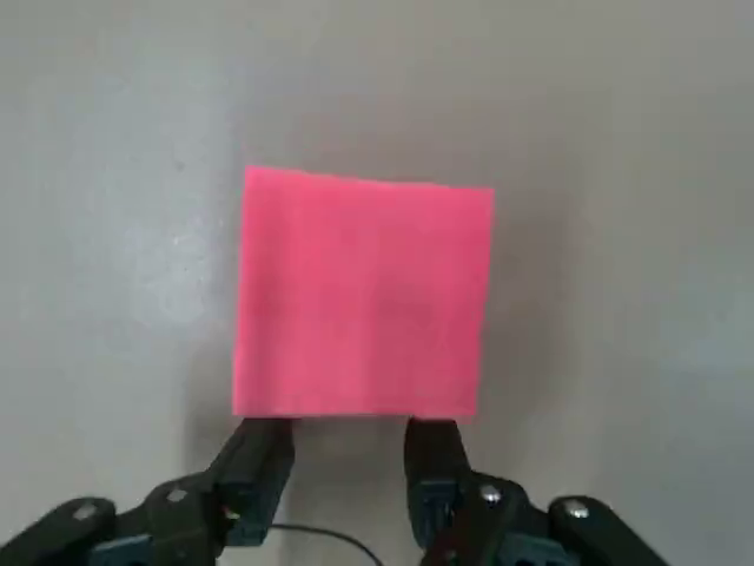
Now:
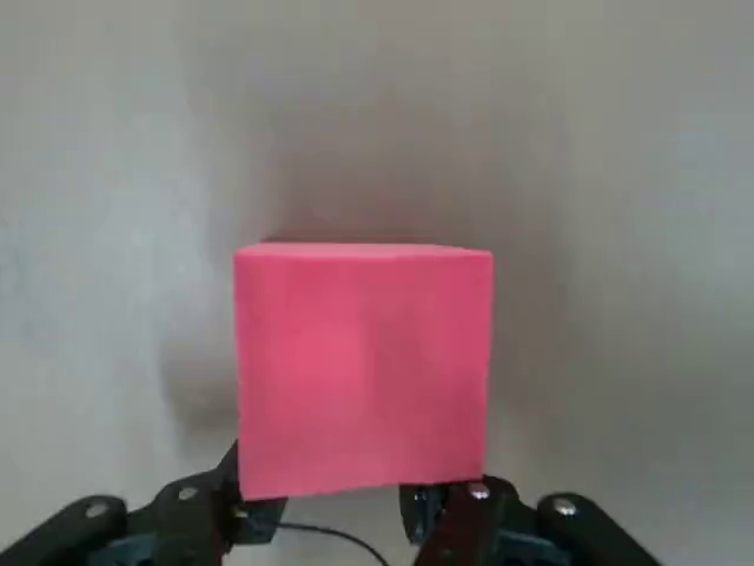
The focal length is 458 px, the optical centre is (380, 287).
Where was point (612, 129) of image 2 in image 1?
out of view
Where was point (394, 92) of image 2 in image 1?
out of view
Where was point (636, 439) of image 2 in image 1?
[674, 34]
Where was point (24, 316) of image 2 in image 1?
out of view
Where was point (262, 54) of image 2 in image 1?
out of view
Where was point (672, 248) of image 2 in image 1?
out of view
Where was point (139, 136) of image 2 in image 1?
out of view
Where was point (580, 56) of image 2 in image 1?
out of view
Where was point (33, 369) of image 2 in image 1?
out of view
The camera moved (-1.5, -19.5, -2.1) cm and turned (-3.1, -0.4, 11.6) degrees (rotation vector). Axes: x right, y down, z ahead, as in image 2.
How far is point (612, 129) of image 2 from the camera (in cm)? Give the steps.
In image 1: out of view, so can't triangulate
Depth by eye ≈ 17.4 cm
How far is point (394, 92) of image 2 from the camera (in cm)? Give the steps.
In image 1: out of view, so can't triangulate
Depth by eye ≈ 15.9 cm
